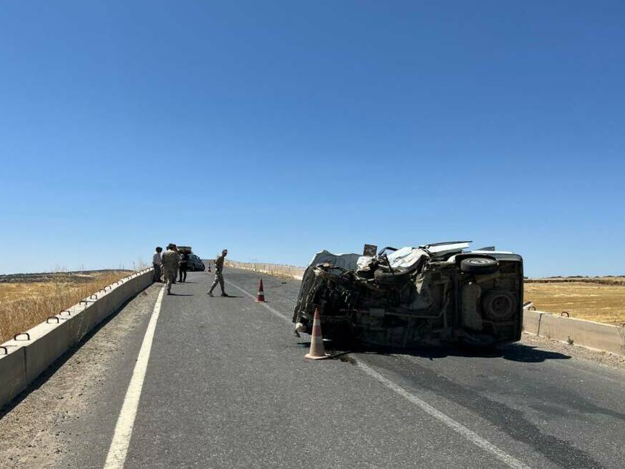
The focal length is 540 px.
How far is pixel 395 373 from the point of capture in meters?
8.05

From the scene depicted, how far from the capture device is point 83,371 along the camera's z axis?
7.82 meters

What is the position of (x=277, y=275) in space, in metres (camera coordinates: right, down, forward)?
(-2.97, 3.55, 46.25)

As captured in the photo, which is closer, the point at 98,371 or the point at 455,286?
the point at 98,371

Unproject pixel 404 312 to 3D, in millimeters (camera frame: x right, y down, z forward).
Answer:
(1712, 1469, 10225)

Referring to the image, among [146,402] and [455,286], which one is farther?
[455,286]

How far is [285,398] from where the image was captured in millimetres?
6458

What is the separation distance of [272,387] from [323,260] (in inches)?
174

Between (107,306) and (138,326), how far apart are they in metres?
2.27

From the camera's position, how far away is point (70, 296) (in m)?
14.9

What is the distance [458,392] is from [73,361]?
590 centimetres

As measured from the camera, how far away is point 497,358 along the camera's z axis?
9770mm

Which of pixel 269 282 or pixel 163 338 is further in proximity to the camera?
pixel 269 282

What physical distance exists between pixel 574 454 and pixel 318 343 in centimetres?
495

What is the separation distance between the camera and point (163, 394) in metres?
6.56

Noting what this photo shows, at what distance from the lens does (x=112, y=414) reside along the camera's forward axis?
18.8 ft

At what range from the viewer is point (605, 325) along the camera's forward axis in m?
10.7

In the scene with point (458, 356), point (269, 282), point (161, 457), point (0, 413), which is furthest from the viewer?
point (269, 282)

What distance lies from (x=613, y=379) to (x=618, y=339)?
244 centimetres

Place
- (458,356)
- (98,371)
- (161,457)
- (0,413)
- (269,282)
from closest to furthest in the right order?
(161,457), (0,413), (98,371), (458,356), (269,282)

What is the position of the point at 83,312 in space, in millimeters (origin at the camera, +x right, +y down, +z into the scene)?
(-4733, 1618, 11071)

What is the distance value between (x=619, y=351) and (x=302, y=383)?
6432 mm

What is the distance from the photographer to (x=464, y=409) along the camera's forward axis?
612 cm
